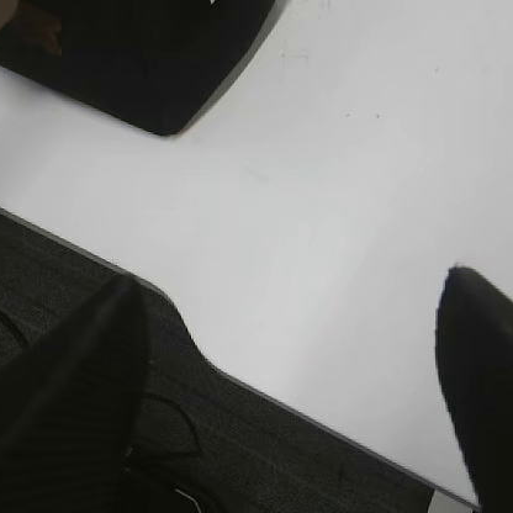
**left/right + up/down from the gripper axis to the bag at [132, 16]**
Move 8.2 centimetres left and 2.6 centimetres up.

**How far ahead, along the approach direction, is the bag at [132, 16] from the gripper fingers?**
Around 23.7 centimetres to go.

